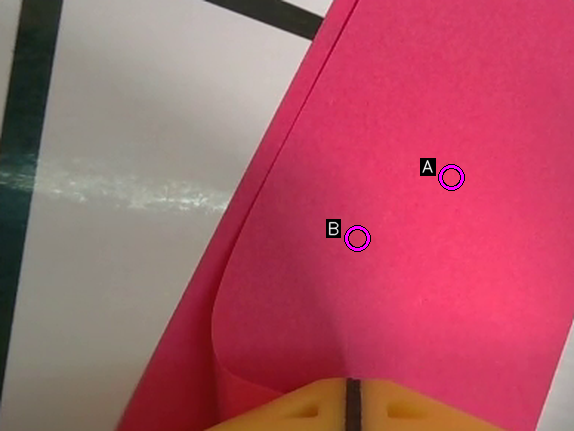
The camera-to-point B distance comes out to 9.5 centimeters.
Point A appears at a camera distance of 10.7 centimeters.
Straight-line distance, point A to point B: 2.5 centimeters.
